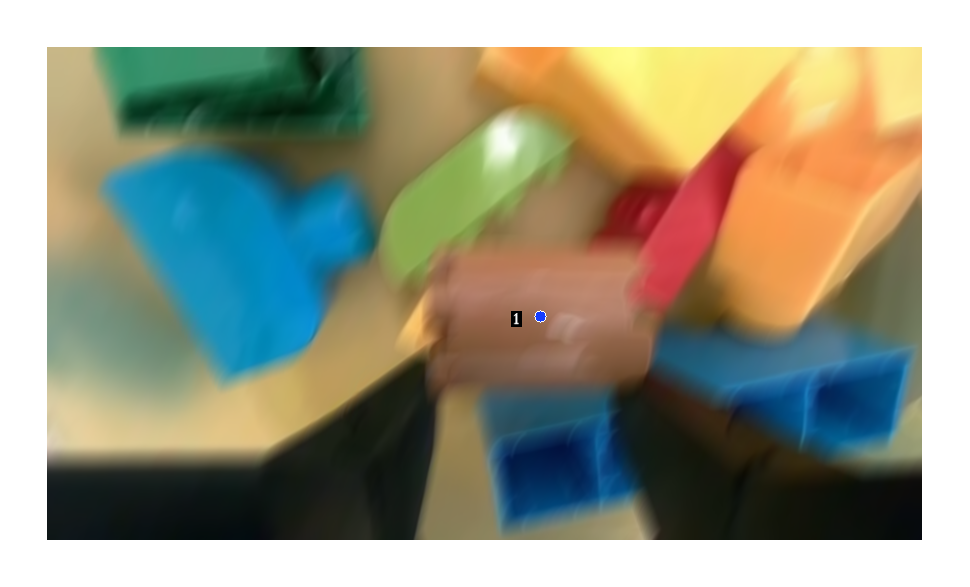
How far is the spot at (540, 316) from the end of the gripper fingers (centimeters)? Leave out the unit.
3.0

